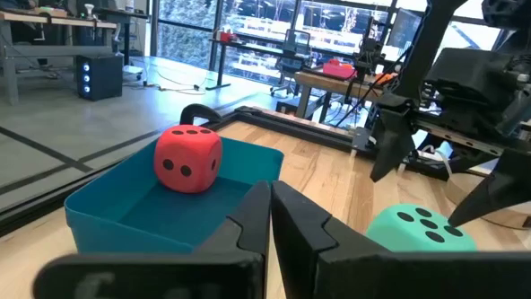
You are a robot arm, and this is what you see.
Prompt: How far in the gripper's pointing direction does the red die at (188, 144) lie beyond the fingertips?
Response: Around 27.5 cm

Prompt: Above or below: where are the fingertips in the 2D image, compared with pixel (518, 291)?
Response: Above

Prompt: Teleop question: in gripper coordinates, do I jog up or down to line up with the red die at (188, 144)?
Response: Down

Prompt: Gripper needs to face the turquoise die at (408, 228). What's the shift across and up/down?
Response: 15.4 cm to the right / 12.8 cm down

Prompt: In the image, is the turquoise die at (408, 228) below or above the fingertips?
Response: Below

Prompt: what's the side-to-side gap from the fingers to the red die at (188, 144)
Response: 8.9 cm to the left

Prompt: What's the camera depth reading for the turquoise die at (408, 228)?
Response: Around 29.2 cm

